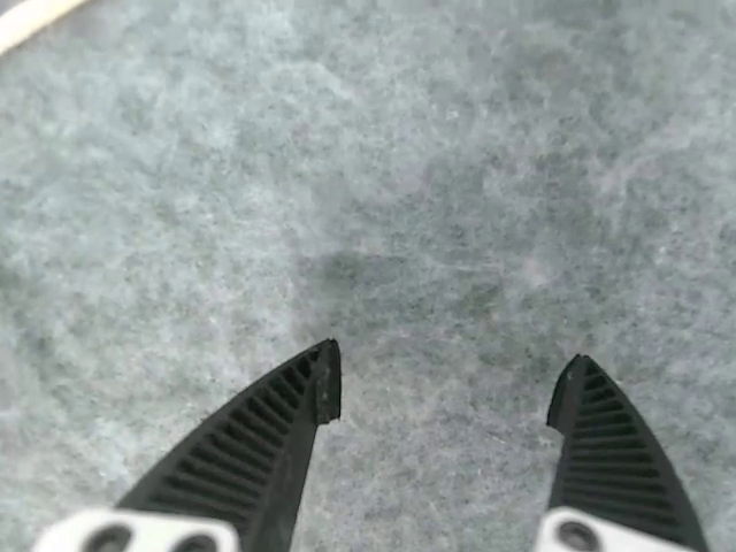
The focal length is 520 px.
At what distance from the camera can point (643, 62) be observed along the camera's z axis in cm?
11.4

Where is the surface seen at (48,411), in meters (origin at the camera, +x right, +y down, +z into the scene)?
(-0.082, 0.034, 0.129)

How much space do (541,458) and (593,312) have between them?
39 millimetres

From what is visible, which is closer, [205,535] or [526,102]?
[205,535]

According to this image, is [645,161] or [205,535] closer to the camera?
[205,535]

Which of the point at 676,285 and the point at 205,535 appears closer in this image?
the point at 205,535

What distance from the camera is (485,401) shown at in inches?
5.06

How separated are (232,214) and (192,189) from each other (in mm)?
11

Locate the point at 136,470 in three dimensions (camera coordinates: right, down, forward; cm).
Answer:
(-6.2, 4.9, 13.3)

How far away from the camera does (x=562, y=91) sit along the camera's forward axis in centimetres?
11.6

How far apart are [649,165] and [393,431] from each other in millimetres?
87

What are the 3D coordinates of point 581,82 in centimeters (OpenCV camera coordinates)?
(4.5, -4.3, 11.5)

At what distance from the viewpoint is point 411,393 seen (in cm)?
12.8

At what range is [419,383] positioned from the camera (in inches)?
5.03

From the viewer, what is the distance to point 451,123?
0.12 meters

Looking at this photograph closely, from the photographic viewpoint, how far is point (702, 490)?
0.13 m

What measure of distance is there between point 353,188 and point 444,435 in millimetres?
65

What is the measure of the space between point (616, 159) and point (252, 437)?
0.10 m

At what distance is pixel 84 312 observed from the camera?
4.94 inches

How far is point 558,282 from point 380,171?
49 mm

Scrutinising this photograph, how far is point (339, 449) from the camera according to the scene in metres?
0.13
